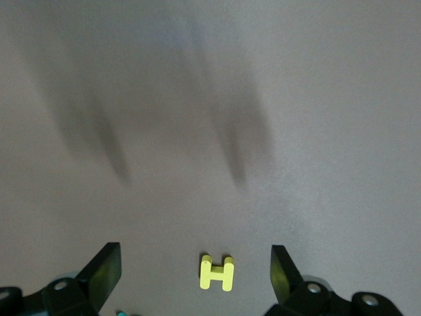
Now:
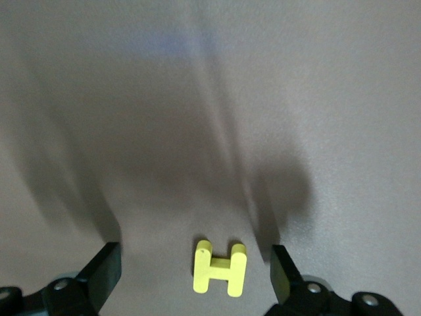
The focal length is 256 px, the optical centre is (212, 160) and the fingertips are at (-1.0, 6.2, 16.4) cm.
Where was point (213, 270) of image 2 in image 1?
[212, 274]
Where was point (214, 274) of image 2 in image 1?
[213, 276]
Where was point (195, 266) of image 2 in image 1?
[201, 271]
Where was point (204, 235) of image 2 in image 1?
[206, 251]
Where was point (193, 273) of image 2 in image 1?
[199, 276]
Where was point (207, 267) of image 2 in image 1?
[209, 272]
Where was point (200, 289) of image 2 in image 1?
[205, 286]
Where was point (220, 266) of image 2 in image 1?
[217, 271]
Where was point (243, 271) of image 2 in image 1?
[231, 274]
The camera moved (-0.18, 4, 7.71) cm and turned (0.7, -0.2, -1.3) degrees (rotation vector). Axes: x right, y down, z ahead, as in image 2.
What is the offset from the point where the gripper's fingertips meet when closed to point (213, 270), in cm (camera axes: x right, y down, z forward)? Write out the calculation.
In image 1: (212, 274)
Lens distortion: small
With the camera's turn undone = (212, 274) rotated by (-0.7, 0.2, 1.3) degrees = (210, 278)
Parallax in y = 278 - 270 = 8 px, too small to triangulate
Depth by eye ~ 14.5 cm
Right of the camera = (x - centre x) * depth / focal length = (213 - 212) * 14.5 / 256 = 0.1 cm
Down from the camera = (y - centre y) * depth / focal length = (270 - 160) * 14.5 / 256 = 6.2 cm
Offset = (right, down, depth) - fingertips = (0.1, 6.2, 14.5) - (-1.0, 6.2, 16.4) = (1.1, 0.0, -1.9) cm
Is that point where the fingertips would close? yes
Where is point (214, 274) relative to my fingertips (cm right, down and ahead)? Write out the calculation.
In image 1: (213, 276)
Lens distortion: small
With the camera's turn undone = (213, 276) rotated by (-0.7, 0.2, 1.3) degrees = (211, 280)
Parallax in y = 280 - 274 = 6 px, too small to triangulate
Depth by eye ~ 14.6 cm
Right of the camera = (x - centre x) * depth / focal length = (214 - 212) * 14.6 / 256 = 0.1 cm
Down from the camera = (y - centre y) * depth / focal length = (274 - 160) * 14.6 / 256 = 6.5 cm
Offset = (right, down, depth) - fingertips = (0.1, 6.5, 14.6) - (-1.0, 6.2, 16.4) = (1.1, 0.3, -1.8) cm
Is that point where the fingertips would close? yes
